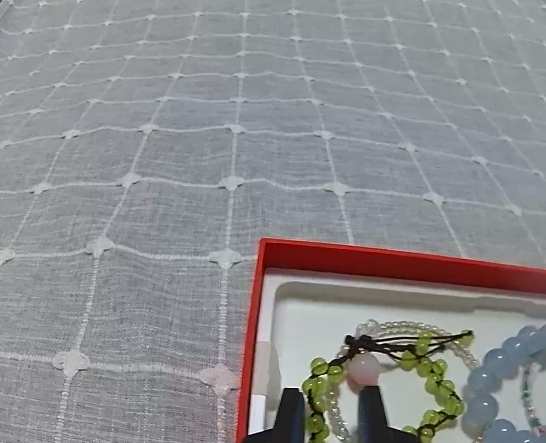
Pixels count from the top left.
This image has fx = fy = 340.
Distance from camera: which is greater, the spot at pixel <320, 91> or the spot at pixel <253, 335>? -> spot at pixel <320, 91>
Tell me which of the spot at pixel <313, 192> and the spot at pixel <274, 273> is more distant from the lens. -> spot at pixel <313, 192>
Which is closer: the spot at pixel <379, 107>, the spot at pixel <424, 316>? -> spot at pixel <424, 316>
How far are the spot at pixel <274, 273> and the spot at pixel <313, 192> from each other in millimetres? Number only. -> 125
I need to know if the spot at pixel <168, 186> is closer than 150 millimeters to the camera. (Y/N) -> N
distance from the spot at pixel <424, 316> to the spot at pixel <320, 91> in millimetres? Number only. -> 310
